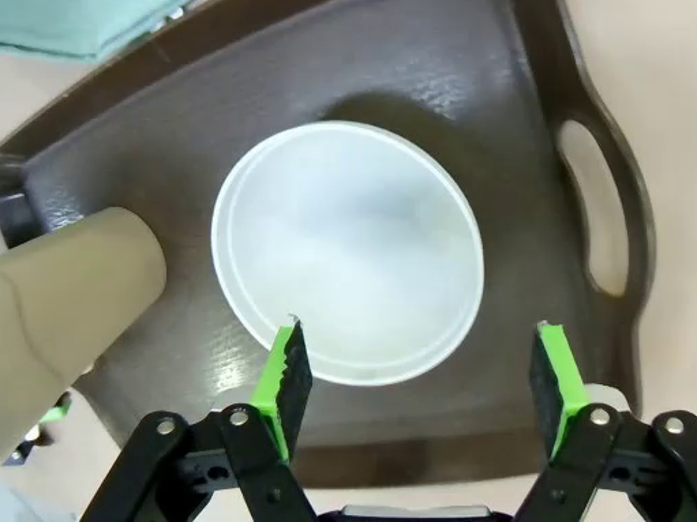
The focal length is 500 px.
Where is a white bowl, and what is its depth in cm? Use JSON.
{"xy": [344, 229], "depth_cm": 23.8}
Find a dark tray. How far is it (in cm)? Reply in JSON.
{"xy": [423, 27], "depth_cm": 21.1}
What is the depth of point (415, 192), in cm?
23.1
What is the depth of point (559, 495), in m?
0.076
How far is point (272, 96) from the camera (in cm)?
23.3
